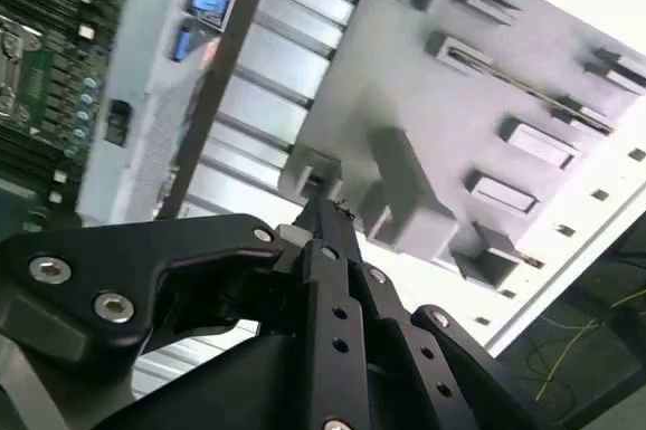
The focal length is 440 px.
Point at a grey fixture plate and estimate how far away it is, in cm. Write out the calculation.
Location: (383, 80)
Opposite edges: (338, 52), (579, 164)
Size in the image = √((579 - 338)² + (164 - 52)²) = 266 px
Physical size ≈ 20.4 cm
Distance = focal length × physical size / size in the image = 440 × 20.4 / 266 = 33.7 cm
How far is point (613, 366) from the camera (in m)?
1.54
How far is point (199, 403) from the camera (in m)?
0.07
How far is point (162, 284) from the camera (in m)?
0.09
